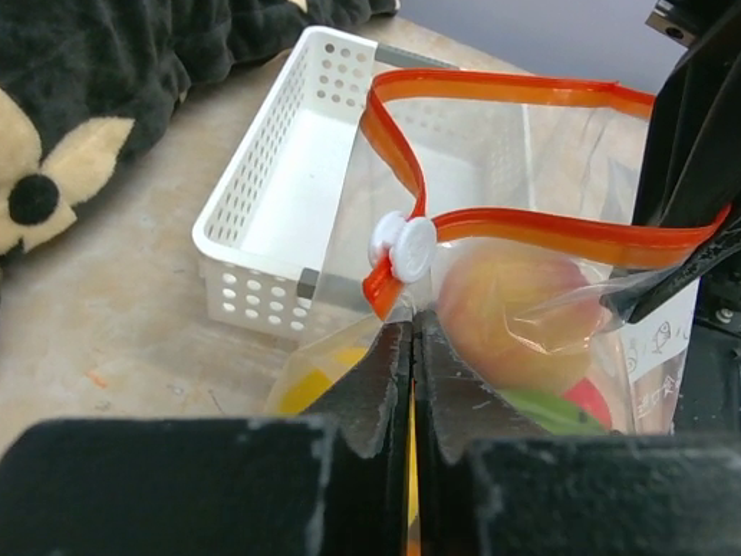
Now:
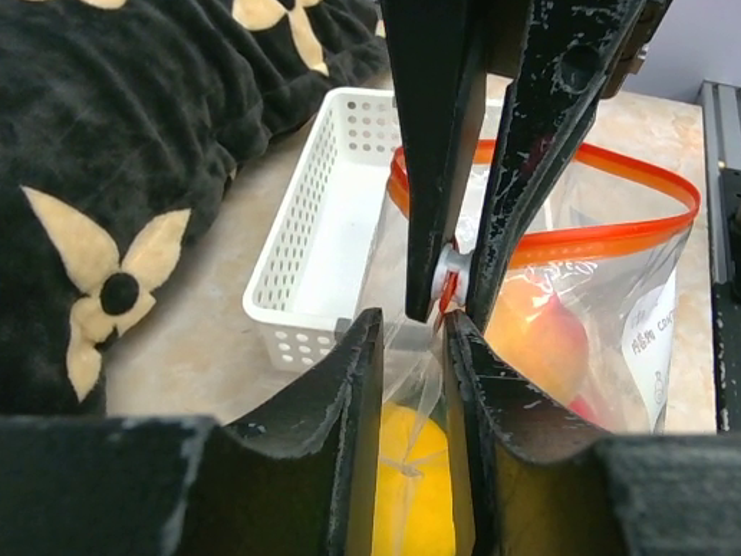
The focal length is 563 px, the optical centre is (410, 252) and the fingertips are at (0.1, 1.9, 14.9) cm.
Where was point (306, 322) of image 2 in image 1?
[264, 267]
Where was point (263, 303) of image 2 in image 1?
[214, 239]
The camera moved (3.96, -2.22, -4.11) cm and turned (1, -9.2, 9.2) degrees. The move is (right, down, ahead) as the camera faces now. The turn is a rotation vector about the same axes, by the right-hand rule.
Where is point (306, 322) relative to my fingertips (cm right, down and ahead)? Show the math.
Same point in image 1: (264, 267)
Lens distortion: small
With the camera's turn undone = (264, 267) rotated by (-1, 9.2, -9.2) degrees = (362, 292)
Shift in x = 362 − 306 = 56 px
Pixels from centre = 362 − 410 = -48 px
Depth = (focal length × move right − pixels from centre × move ahead) ÷ shift = (563 × 3.96 − (-48) × (-4.11)) ÷ 56 = (2229.48 − 197.28) ÷ 56 = 2032.2 ÷ 56 = 36.3 cm
Right of the camera = (x − centre x) × depth ÷ focal length = (306 − 410) × 36.3 ÷ 563 = -6.7 cm
Down from the camera = (y − centre y) × depth ÷ focal length = (322 − 252) × 36.3 ÷ 563 = 4.5 cm
From the fingertips = (right, down, depth) − fingertips = (-6.7, 4.5, 36.3) − (0.1, 1.9, 14.9) = (-6.8, 2.6, 21.4) cm
Between the fingers? no
